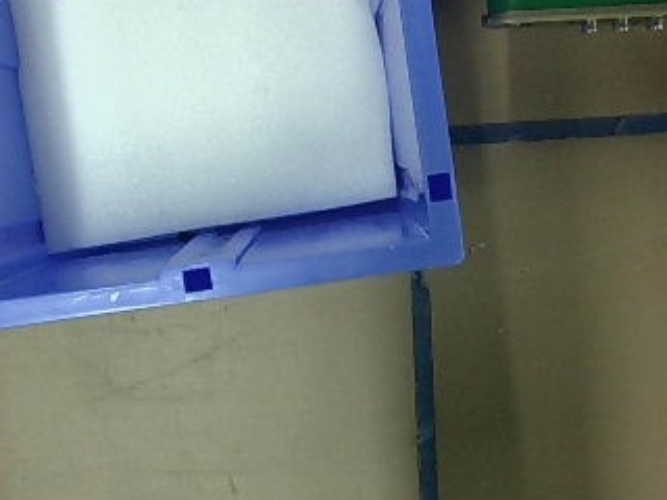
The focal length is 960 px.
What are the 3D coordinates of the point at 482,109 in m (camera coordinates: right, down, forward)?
(0.075, -0.071, 0.487)

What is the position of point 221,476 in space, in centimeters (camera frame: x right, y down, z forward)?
(-6.0, 12.1, 51.3)

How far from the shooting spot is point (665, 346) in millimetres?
502

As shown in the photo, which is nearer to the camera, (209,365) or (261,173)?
(261,173)

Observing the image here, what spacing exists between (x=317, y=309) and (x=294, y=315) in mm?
12

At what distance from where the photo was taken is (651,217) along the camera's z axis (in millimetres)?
494

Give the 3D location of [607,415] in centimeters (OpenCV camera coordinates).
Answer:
(14.4, 8.7, 50.7)

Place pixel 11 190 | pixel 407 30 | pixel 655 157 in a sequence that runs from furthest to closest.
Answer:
pixel 655 157 → pixel 11 190 → pixel 407 30

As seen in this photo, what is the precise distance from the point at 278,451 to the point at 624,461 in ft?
0.603

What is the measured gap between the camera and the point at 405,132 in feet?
1.307

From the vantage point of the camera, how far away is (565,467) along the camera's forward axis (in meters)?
0.511

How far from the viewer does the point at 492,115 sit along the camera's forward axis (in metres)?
0.488

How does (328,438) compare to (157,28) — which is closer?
(157,28)

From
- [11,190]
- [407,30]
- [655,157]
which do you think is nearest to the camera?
[407,30]

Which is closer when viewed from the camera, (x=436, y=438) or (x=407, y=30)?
(x=407, y=30)

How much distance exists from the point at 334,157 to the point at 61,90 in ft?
0.427

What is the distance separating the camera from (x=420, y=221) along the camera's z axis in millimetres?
382

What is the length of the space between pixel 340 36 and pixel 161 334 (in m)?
0.179

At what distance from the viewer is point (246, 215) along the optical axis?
0.457 meters

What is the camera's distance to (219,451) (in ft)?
1.679

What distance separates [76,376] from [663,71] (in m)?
0.339

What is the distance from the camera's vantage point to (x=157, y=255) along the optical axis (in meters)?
0.429

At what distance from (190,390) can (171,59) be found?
17.4 cm
